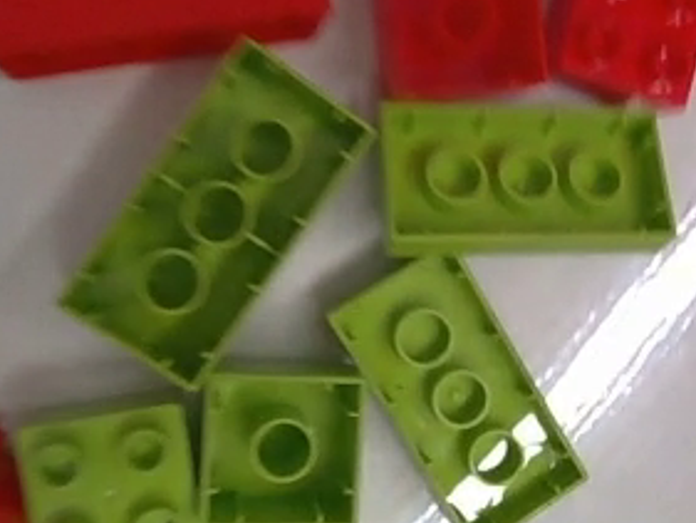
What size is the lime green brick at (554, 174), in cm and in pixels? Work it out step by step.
Actual span ≈ 6.3 cm
Opposite edges: (386, 178), (666, 172)
Apparent span = √((666 − 386)² + (178 − 172)²) = 280 px
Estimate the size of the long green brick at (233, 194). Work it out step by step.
Actual span ≈ 6.2 cm
Opposite edges: (128, 346), (309, 85)
Apparent span = √((309 − 128)² + (346 − 85)²) = 318 px
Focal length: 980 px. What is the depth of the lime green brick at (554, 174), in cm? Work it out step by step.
Depth = focal length × actual span ÷ apparent span = 980 × 6.3 ÷ 280 = 22.1 cm
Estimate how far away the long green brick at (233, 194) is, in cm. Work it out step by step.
Depth = focal length × actual span ÷ apparent span = 980 × 6.2 ÷ 318 = 19.1 cm
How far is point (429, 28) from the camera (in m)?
0.199
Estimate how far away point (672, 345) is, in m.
0.239
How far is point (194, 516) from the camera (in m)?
0.194
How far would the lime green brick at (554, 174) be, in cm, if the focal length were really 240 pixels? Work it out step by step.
Depth = focal length × actual span ÷ apparent span = 240 × 6.3 ÷ 280 = 5.4 cm
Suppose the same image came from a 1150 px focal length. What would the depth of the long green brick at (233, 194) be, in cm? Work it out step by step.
Depth = focal length × actual span ÷ apparent span = 1150 × 6.2 ÷ 318 = 22.4 cm
